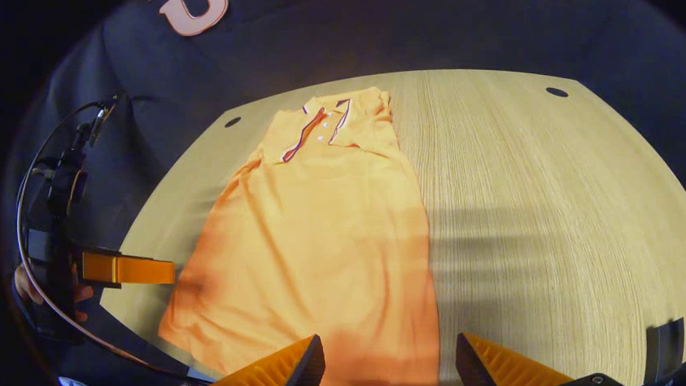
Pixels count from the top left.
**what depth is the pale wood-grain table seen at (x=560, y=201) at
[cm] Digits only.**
20.8

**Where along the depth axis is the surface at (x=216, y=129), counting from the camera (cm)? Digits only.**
68.7

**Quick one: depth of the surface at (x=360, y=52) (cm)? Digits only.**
59.3

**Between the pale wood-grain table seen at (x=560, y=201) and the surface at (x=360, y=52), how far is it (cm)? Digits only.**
60.5

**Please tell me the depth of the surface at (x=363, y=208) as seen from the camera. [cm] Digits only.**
27.7

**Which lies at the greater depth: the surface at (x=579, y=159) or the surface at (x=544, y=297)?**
surface at (x=579, y=159)

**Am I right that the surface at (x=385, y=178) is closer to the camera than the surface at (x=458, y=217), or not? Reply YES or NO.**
NO

